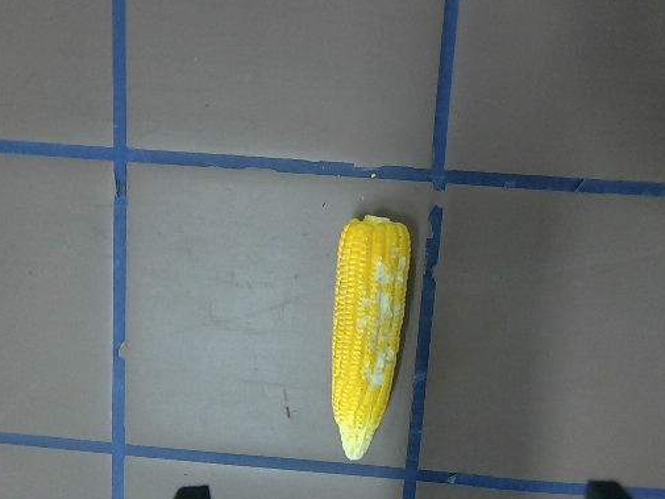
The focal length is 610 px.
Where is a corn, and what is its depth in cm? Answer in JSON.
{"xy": [373, 262], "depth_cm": 42.1}
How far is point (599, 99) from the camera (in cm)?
44.0
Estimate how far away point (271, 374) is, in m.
0.490
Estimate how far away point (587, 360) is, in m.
0.474
